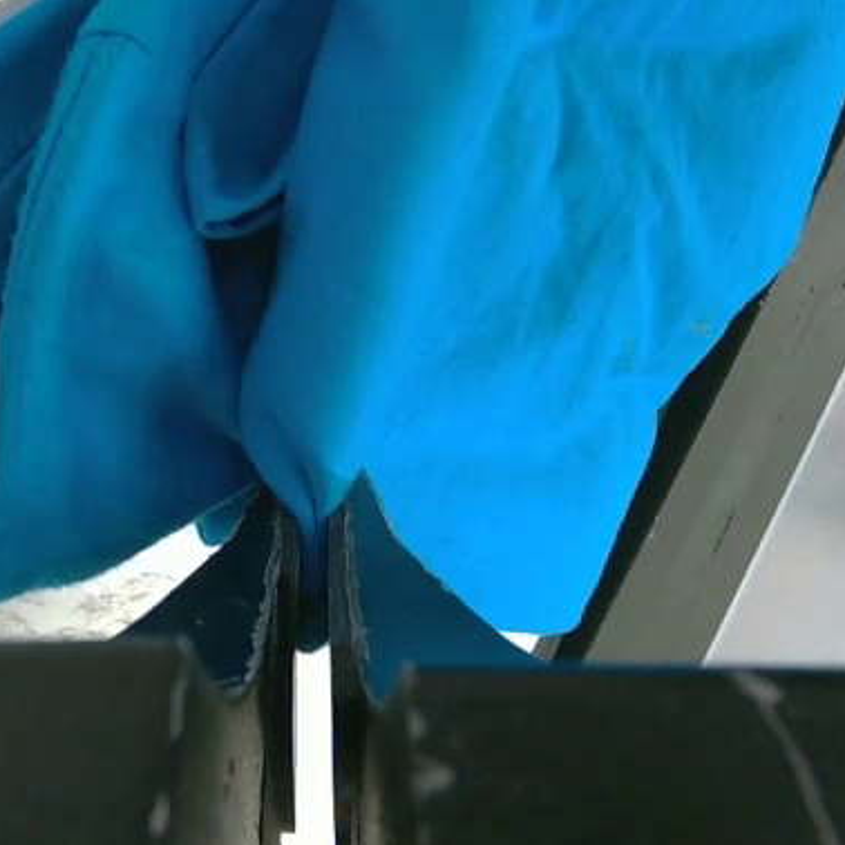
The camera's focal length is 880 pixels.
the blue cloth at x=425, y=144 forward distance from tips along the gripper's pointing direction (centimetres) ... 2.1
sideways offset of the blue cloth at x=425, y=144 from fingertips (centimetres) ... 1.6 right
